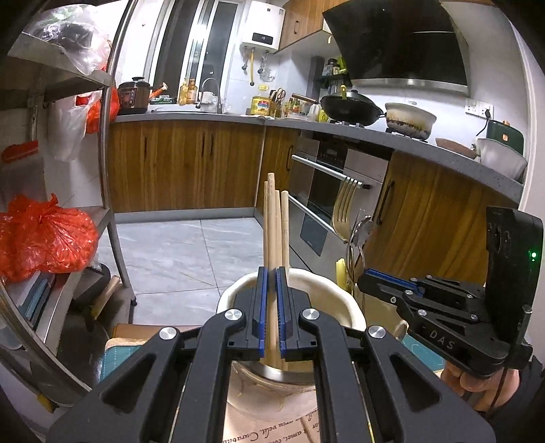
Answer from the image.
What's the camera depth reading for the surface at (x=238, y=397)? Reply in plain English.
Depth: 9.1 centimeters.
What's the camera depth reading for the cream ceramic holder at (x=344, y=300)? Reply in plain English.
Depth: 12.0 centimeters.
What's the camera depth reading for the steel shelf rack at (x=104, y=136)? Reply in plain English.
Depth: 45.0 centimeters.
